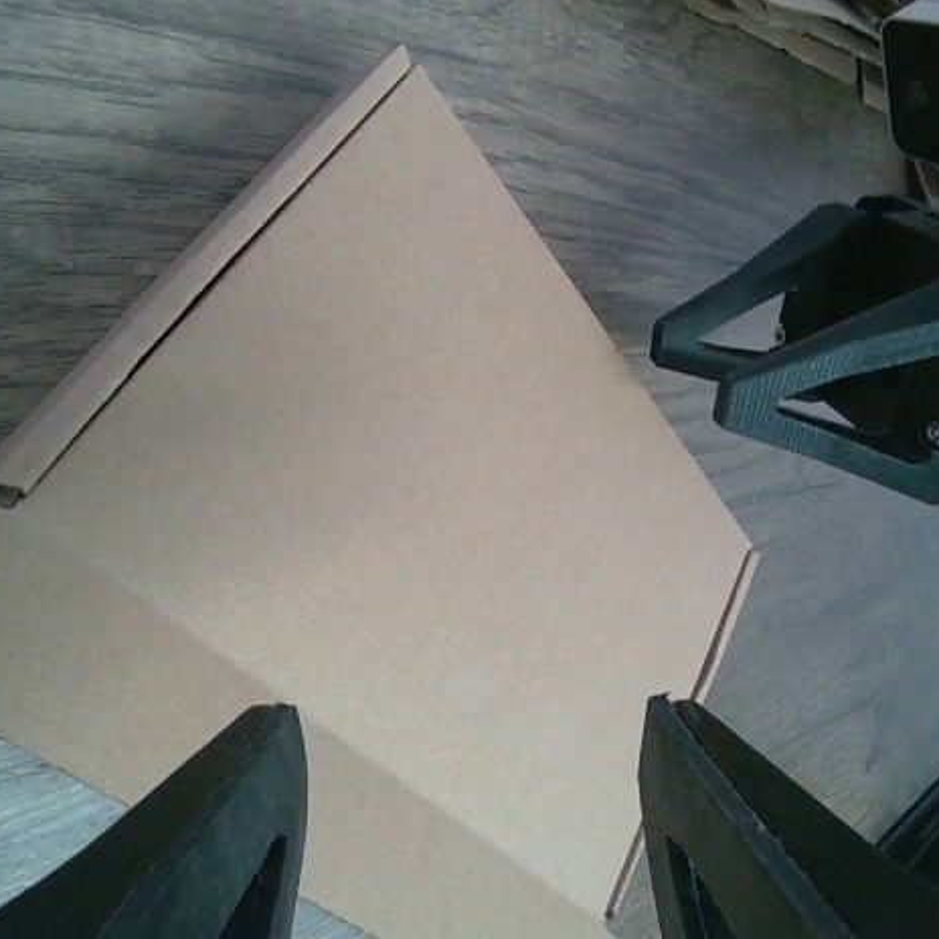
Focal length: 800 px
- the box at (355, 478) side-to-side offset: 0.025 m to the left
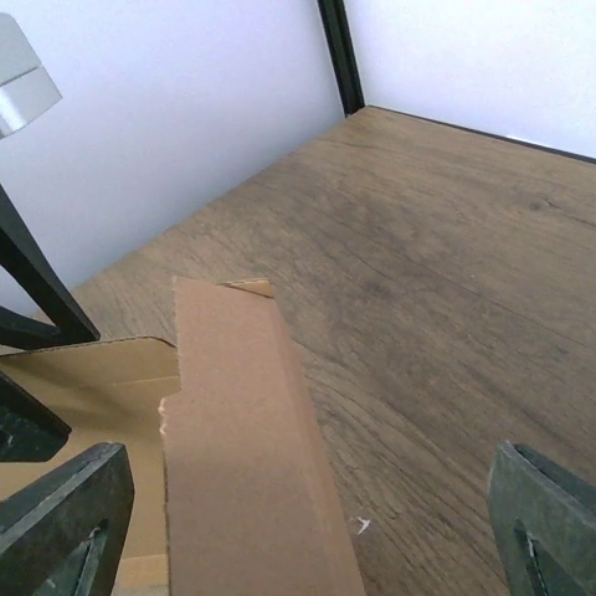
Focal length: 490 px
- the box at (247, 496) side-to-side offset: 0.013 m to the left
